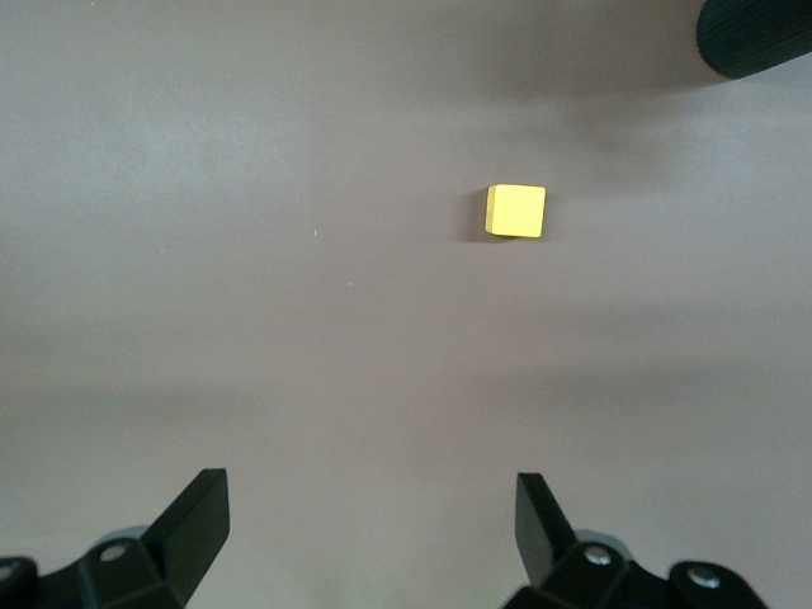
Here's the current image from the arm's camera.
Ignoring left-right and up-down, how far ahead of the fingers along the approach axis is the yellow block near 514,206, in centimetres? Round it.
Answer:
34 cm forward.
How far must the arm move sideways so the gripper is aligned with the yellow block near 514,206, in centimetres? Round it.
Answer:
Maybe 12 cm right.
